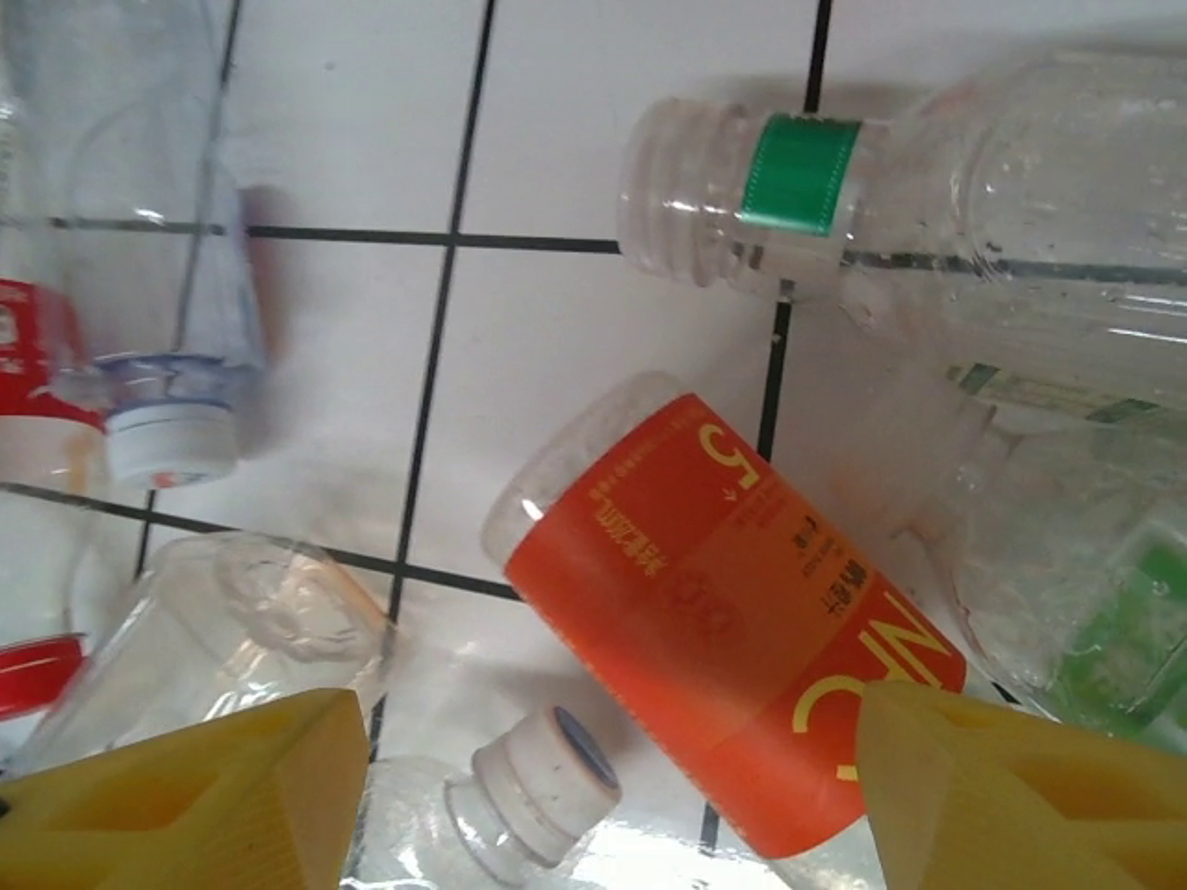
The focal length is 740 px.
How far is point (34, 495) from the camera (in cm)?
26.4
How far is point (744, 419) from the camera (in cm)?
19.1
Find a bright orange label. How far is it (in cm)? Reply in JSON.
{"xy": [742, 620], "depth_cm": 13.0}
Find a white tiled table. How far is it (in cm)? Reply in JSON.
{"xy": [612, 130], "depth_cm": 20.8}
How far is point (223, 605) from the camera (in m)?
0.18
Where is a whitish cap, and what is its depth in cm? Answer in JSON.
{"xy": [538, 788], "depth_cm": 16.7}
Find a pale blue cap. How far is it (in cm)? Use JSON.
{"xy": [171, 447], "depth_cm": 19.9}
